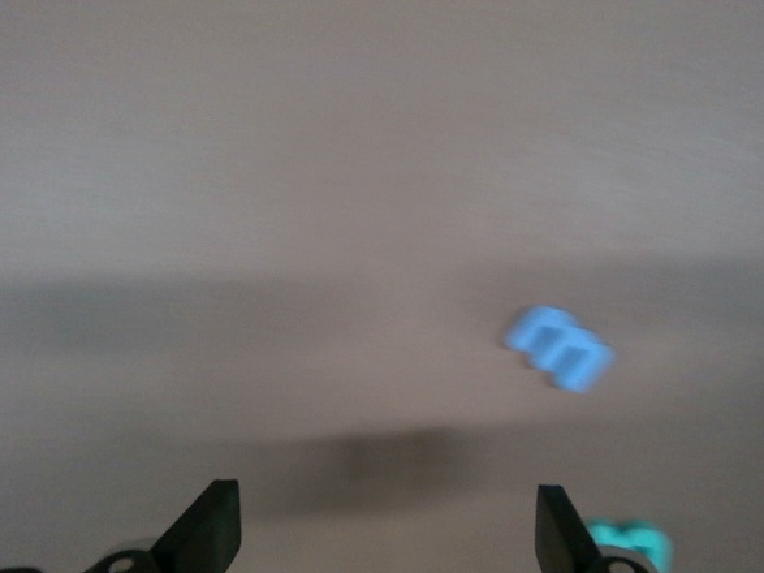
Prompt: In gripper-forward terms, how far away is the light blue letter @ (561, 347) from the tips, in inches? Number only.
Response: 1.9

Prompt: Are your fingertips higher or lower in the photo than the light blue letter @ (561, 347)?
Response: lower

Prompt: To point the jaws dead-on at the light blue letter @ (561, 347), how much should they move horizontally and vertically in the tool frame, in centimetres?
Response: 6.8 to the right, 4.6 up

